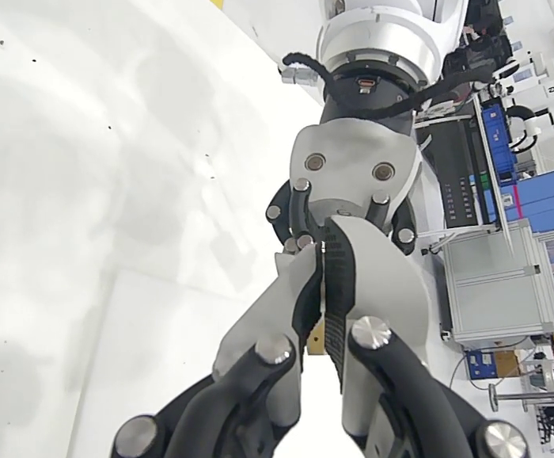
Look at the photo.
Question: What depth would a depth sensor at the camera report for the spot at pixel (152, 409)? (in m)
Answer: Maybe 0.270m.

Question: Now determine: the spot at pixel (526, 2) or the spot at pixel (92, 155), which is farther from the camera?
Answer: The more distant is the spot at pixel (526, 2).

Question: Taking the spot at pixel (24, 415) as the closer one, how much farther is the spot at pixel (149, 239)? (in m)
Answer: The gap is 0.097m.

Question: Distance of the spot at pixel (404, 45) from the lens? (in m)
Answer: Close to 0.225m.

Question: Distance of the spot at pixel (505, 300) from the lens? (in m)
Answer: The depth is 2.851m.

